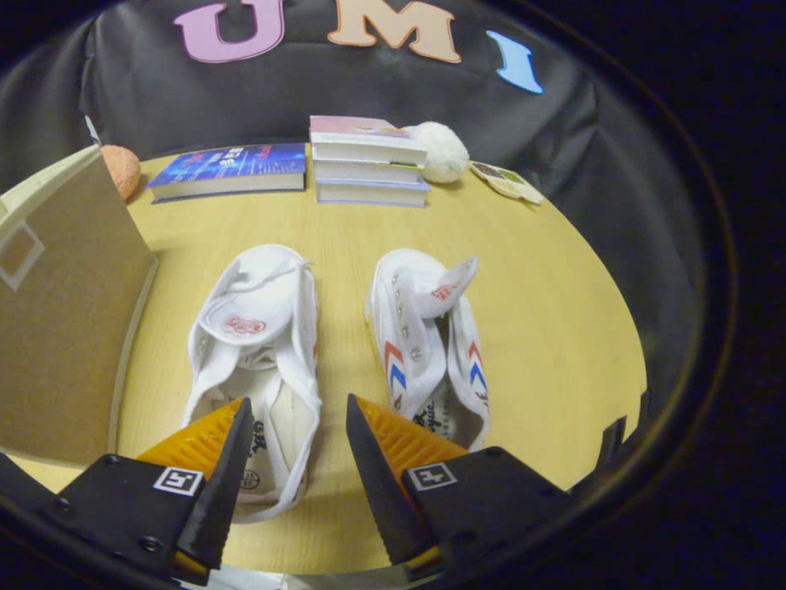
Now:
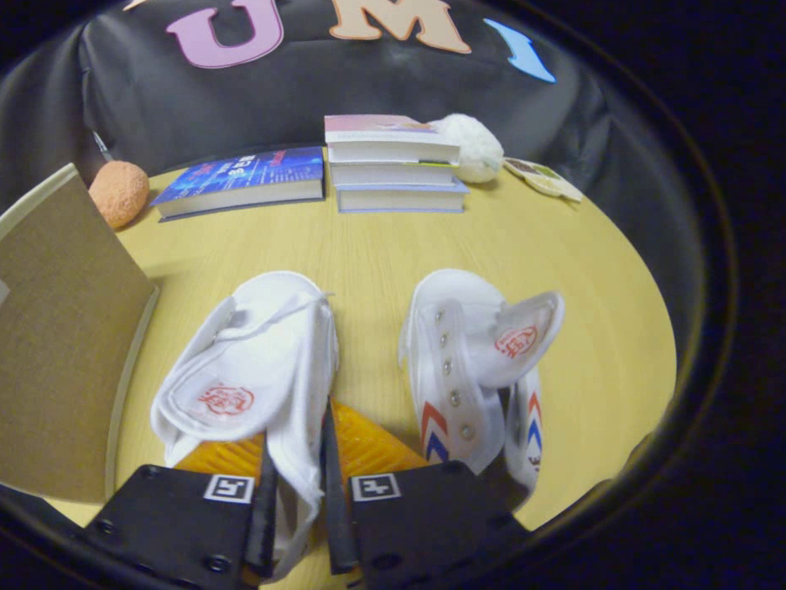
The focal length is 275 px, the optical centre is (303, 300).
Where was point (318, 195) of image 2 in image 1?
[299, 187]
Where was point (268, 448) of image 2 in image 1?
[276, 361]
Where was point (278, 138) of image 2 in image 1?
[265, 132]
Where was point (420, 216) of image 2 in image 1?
[386, 209]
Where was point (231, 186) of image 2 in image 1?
[223, 175]
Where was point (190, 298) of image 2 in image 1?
[188, 268]
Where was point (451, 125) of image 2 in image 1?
[423, 132]
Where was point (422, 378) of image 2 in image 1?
[383, 323]
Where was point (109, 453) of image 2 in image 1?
[113, 410]
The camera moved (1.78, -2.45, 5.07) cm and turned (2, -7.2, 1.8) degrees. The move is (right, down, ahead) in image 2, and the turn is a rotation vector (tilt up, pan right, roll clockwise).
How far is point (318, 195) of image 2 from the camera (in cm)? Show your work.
In image 1: (299, 187)
Lens distortion: too large to triangulate
Depth by eye ≈ 33.9 cm
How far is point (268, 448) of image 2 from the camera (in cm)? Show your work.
In image 1: (276, 361)
Lens distortion: too large to triangulate
Depth by eye ≈ 9.2 cm
